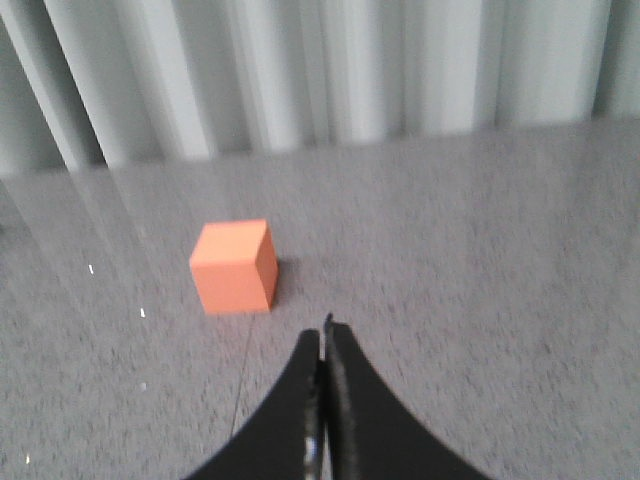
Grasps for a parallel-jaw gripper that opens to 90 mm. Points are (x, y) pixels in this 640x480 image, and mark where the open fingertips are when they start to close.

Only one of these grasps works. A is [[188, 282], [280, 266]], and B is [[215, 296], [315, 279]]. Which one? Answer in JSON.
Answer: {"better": "A", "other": "slips"}

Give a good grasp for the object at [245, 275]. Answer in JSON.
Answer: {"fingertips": [[190, 286], [282, 251]]}

